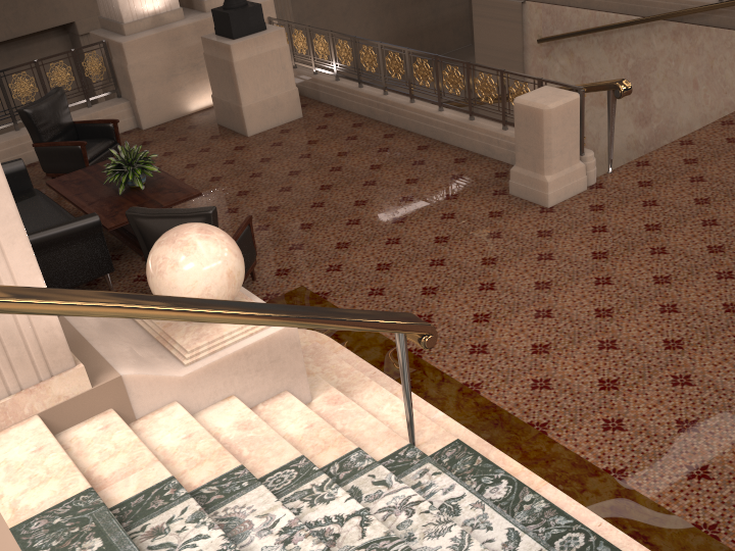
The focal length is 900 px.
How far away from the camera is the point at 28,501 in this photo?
3.41 meters

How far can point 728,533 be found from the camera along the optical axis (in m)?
4.08

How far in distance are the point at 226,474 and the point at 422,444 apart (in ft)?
4.11

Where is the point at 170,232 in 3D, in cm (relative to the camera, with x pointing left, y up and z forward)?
(99, 22, 456)

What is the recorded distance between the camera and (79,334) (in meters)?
4.51

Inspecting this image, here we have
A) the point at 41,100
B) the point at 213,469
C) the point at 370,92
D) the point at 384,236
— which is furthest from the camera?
the point at 370,92

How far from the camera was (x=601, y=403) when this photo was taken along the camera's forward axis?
5.04m

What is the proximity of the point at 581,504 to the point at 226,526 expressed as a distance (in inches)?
71.9

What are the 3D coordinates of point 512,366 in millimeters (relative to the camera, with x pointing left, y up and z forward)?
(-883, -556, 5452)

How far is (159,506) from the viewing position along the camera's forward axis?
11.5ft

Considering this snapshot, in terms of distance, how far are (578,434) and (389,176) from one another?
4.00 meters

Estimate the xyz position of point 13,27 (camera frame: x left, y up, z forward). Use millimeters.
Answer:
(5989, 4182, 15575)

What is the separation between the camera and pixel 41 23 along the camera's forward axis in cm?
1582

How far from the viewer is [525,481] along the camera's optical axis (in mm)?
4548

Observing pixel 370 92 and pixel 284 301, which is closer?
pixel 284 301

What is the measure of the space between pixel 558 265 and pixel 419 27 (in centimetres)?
1602

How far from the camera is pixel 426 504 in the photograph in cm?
385

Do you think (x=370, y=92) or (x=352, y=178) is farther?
(x=370, y=92)

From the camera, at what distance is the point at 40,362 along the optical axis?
3.89 meters

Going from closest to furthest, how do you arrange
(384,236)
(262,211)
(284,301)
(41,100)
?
(284,301) < (384,236) < (262,211) < (41,100)

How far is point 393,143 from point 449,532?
581 centimetres

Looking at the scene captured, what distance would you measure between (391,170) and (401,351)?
14.0 feet

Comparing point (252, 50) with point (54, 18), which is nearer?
point (252, 50)
